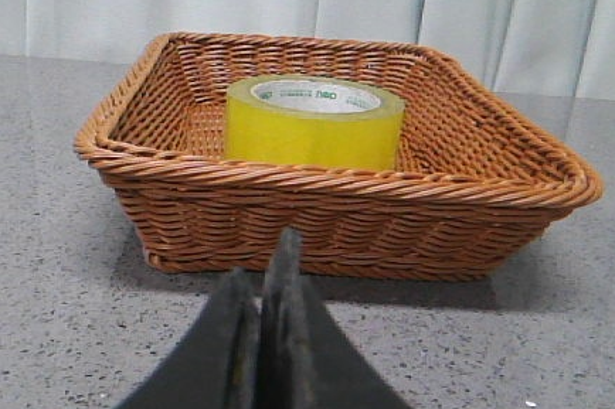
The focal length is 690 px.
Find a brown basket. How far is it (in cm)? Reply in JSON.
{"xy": [482, 180], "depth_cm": 30.4}
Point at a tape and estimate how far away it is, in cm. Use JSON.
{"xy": [284, 119], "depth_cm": 38.8}
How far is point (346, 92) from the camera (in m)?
0.46
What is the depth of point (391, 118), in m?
0.41
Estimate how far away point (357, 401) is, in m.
0.08
